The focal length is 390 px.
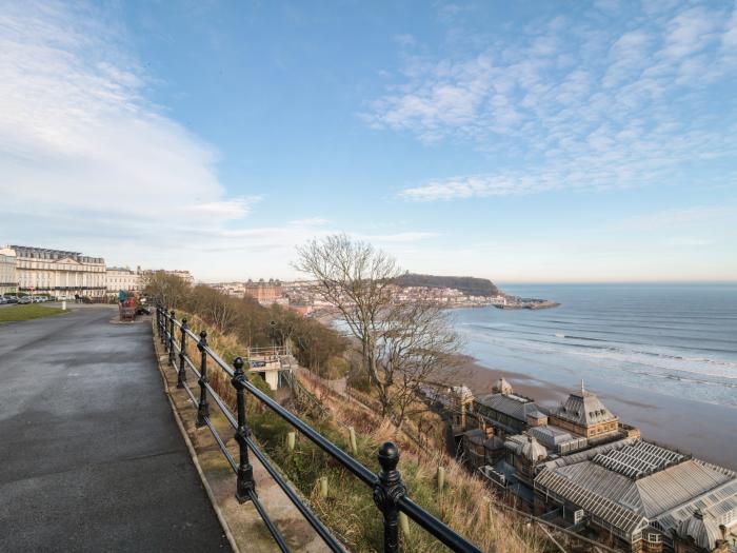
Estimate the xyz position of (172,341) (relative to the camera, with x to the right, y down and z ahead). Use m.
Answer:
(-3.66, 1.22, 7.29)

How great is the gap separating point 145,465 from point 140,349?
7.16m

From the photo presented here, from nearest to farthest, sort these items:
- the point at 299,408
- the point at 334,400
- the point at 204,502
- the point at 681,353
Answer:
the point at 204,502 → the point at 299,408 → the point at 334,400 → the point at 681,353

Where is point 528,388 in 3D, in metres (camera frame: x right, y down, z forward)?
(14.60, 10.22, 35.75)

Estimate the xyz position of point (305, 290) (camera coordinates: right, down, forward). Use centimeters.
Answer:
(-336, 73, 2095)

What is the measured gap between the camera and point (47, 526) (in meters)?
2.62

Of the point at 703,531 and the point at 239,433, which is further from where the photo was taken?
the point at 703,531

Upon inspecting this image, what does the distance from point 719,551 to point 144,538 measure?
1829 cm

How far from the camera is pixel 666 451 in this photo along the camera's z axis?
63.0ft

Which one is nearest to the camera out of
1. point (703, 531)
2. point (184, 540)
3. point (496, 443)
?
point (184, 540)

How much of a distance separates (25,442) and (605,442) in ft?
93.2

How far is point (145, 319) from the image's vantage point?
715 inches

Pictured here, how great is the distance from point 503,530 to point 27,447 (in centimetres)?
522

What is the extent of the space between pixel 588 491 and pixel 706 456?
11.0 meters

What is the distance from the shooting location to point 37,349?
9445 mm

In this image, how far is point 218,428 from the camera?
171 inches

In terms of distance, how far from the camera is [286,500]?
2928mm

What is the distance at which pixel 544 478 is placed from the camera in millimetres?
18688

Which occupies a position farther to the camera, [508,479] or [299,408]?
[508,479]

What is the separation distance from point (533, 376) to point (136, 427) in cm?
4069

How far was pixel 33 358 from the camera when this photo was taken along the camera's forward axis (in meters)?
8.25

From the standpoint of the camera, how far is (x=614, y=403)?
100 ft

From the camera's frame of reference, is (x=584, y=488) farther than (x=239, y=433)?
Yes
